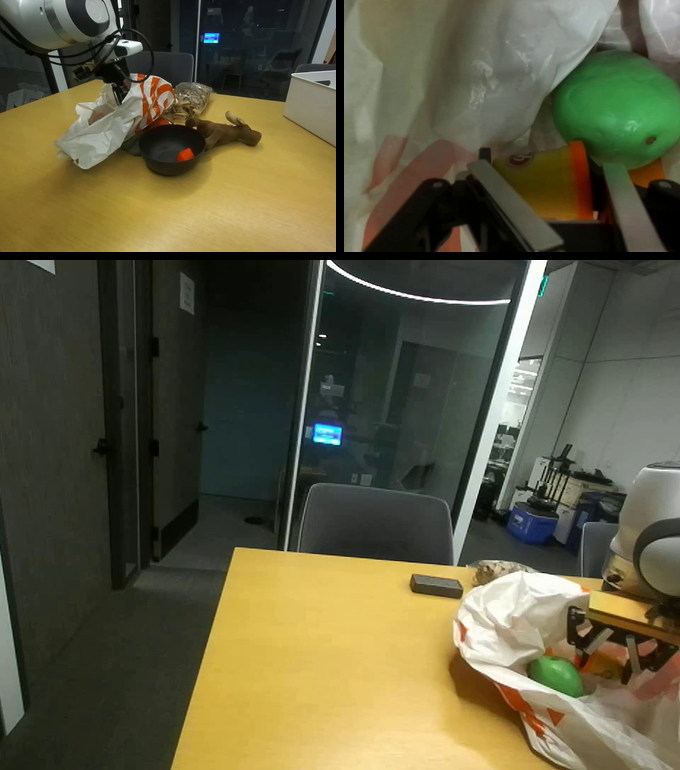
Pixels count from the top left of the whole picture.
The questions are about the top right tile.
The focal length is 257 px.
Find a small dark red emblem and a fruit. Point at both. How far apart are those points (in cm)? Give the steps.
Small dark red emblem: at (519, 159), depth ≈ 14.0 cm
Fruit: at (620, 108), depth ≈ 14.9 cm
Offset in the image plane ≈ 6.6 cm
Depth offset = 14.9 − 14.0 = 0.9 cm
Straight-line distance = √(offset in the image plane² + depth offset²) = √(6.6² + 0.9²) = 6.7 cm
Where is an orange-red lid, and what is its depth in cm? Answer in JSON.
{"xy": [582, 180], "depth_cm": 12.4}
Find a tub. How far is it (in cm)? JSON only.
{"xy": [541, 183], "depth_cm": 12.7}
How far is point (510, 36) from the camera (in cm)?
16.2
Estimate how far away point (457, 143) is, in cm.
18.5
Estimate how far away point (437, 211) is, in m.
0.110
